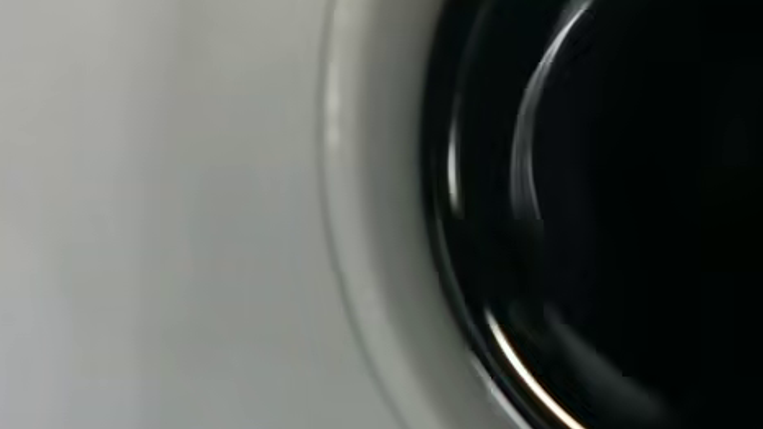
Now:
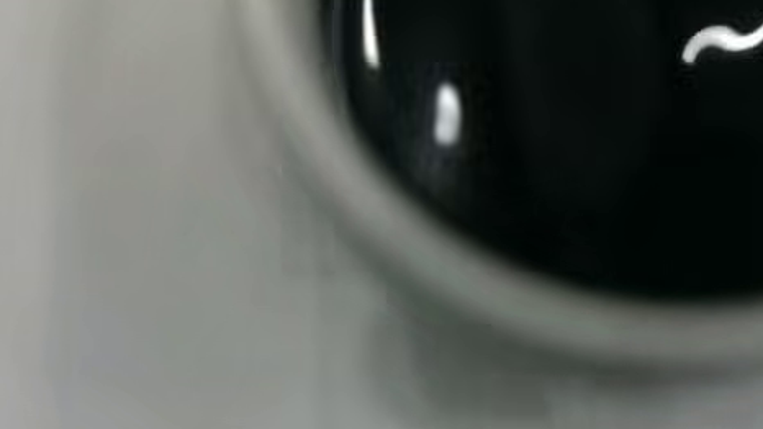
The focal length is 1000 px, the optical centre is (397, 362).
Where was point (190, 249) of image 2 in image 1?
out of view
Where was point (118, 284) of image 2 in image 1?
out of view
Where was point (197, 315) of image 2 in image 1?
out of view
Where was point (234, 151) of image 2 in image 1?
out of view
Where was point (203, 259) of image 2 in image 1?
out of view
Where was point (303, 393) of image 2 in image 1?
out of view
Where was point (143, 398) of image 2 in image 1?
out of view
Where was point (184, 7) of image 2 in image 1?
out of view
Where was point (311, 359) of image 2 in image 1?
out of view
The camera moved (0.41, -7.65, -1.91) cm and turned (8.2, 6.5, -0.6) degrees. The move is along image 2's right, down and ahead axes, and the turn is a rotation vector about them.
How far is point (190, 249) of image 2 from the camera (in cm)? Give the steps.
Match in image 1: out of view, so can't triangulate
Depth by eye ≈ 20.6 cm
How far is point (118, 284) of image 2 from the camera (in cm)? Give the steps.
Match in image 1: out of view, so can't triangulate
Depth by eye ≈ 20.8 cm
